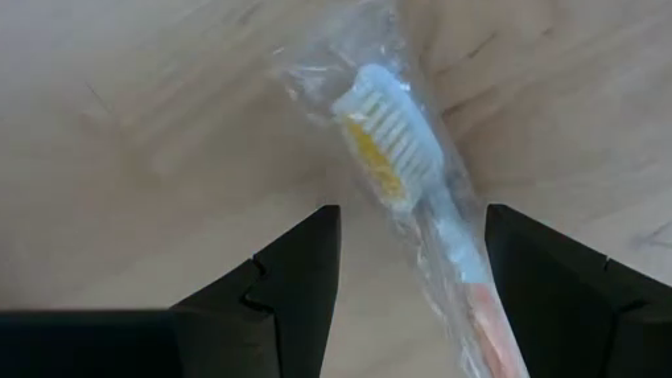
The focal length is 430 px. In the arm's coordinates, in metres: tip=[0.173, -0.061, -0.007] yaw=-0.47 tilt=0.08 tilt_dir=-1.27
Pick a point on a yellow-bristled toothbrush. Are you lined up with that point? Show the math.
Yellow-bristled toothbrush: pixel (390, 138)
Going straight down, the gripper lands at: (410, 216)
Error right in the picture ≈ -0.006 m
Error up in the picture ≈ 0.022 m
Picture right, in the arm's axes = (cos(yaw), sin(yaw)) = (cos(-0.47), sin(-0.47)) = (0.892, -0.453)
Picture up, in the arm's axes = (-sin(yaw), cos(yaw)) = (0.453, 0.892)
Move = error right × picture right + error up × picture up = -0.006 × (0.892, -0.453) + 0.022 × (0.453, 0.892) = (0.005, 0.022) m
Target = tip + move = (0.173, -0.061) + (0.005, 0.022) = (0.178, -0.039) m
Distance to move = √(0.005² + 0.022²) = 0.023 m
Lined up (within 0.02 m)? 0.023 ≥ 0.02, so no
